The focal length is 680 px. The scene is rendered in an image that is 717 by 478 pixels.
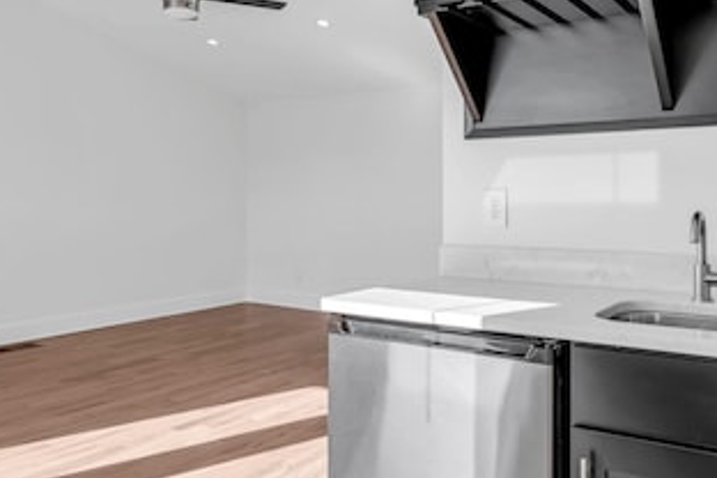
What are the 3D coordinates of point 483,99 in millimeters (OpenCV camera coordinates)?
(416, -459, 2198)

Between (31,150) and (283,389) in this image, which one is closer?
(283,389)

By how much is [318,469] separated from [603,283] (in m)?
1.62

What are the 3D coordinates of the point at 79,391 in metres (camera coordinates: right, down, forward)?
(-1.66, 0.91, 4.32)

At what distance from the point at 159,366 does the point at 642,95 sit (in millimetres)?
3923

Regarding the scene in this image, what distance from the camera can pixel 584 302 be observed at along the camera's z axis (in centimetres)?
173

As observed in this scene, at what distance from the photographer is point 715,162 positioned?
1.78m

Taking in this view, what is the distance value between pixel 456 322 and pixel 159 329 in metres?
5.04

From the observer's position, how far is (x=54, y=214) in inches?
236

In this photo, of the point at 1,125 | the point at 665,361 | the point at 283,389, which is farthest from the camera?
the point at 1,125

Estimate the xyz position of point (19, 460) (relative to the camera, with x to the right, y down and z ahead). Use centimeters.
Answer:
(-150, 98, 324)

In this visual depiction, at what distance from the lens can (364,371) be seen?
1.72 meters

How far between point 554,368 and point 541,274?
720mm

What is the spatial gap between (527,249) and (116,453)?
87.1 inches

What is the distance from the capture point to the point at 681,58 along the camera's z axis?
1798mm

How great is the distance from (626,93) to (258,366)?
3522mm

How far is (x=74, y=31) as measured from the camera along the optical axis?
603cm

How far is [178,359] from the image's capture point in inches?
200

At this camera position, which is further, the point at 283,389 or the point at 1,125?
the point at 1,125

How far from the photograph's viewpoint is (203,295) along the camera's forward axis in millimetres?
7231

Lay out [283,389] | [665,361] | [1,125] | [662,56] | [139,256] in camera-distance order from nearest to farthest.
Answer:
[665,361]
[662,56]
[283,389]
[1,125]
[139,256]

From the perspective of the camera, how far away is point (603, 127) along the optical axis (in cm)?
198
